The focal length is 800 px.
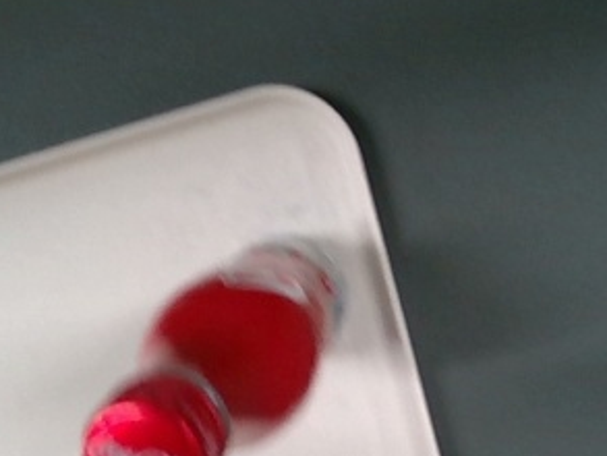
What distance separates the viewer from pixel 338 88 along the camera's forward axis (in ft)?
1.072

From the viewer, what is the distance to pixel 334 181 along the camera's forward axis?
328 mm

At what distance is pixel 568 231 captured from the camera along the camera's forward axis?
1.055 ft

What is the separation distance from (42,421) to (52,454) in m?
0.016

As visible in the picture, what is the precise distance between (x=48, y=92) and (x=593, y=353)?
250 millimetres

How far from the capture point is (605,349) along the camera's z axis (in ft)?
1.062

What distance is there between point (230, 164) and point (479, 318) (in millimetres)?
121

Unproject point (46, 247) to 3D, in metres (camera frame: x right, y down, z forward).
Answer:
(-0.110, 0.009, 0.345)

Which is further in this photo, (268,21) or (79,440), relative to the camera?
(79,440)

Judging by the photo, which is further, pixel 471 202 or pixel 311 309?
pixel 471 202

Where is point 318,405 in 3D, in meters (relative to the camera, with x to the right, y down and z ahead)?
(0.006, 0.076, 0.338)

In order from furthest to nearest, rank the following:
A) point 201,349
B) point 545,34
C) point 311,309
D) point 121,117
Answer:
point 121,117
point 545,34
point 311,309
point 201,349

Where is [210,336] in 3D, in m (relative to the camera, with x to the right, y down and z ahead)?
(-0.025, 0.030, 0.217)

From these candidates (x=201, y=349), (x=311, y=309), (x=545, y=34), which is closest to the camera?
(x=201, y=349)

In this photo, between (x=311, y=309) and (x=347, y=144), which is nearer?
(x=311, y=309)

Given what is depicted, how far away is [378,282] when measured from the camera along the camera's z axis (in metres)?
0.330

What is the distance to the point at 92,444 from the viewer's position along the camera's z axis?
7.04 inches

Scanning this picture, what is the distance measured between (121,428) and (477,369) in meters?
0.193

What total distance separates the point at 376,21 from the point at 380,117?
0.037 meters

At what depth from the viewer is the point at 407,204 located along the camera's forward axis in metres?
0.328

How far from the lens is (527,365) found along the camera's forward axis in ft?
1.074

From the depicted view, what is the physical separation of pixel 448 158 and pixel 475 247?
38mm

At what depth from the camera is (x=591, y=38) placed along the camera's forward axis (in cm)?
31.5
